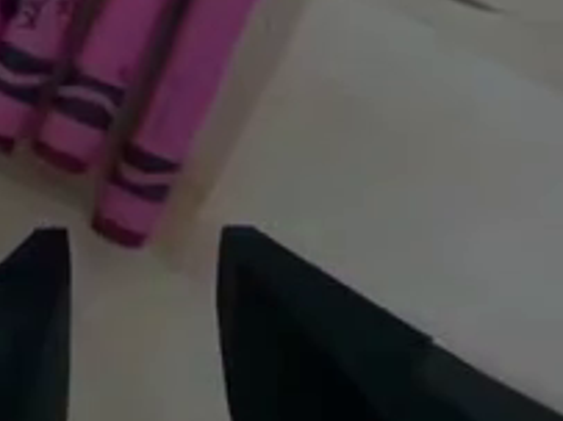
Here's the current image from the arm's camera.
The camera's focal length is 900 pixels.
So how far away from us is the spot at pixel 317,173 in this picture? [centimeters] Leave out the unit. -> 13.5
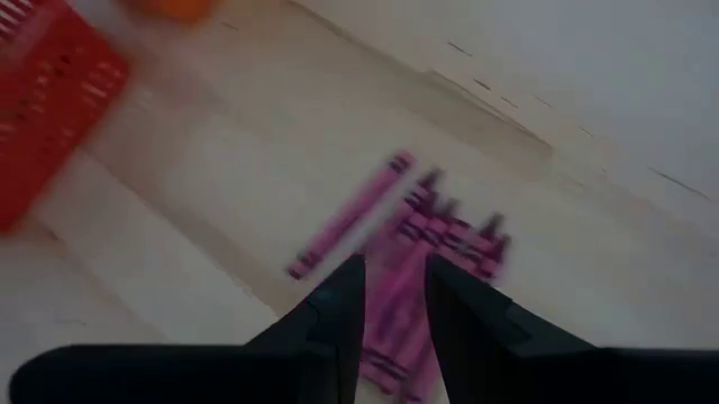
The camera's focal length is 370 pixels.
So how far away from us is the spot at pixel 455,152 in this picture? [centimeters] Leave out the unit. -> 17.3
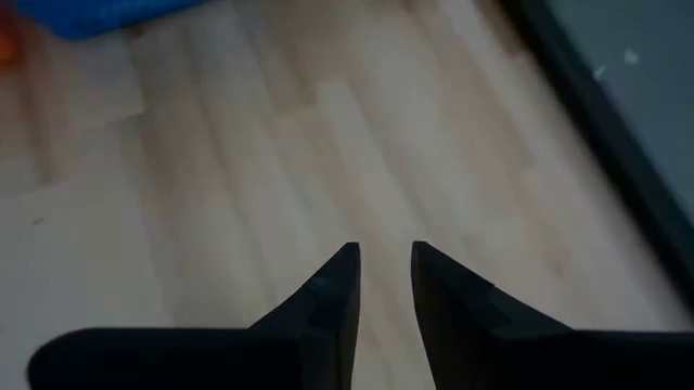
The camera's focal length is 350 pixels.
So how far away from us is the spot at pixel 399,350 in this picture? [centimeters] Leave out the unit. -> 19.1
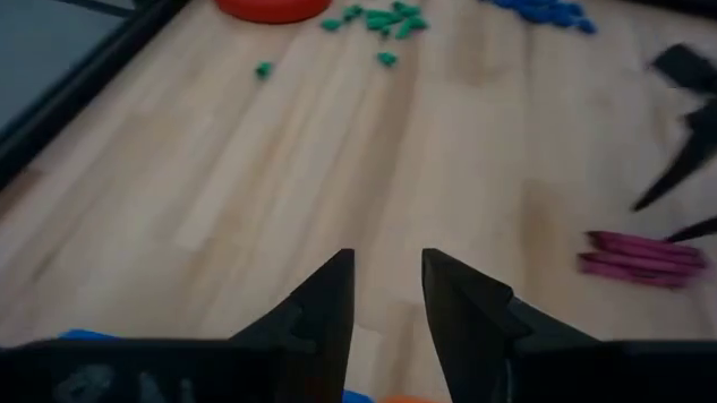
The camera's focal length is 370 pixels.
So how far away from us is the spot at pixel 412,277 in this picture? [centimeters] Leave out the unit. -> 26.3
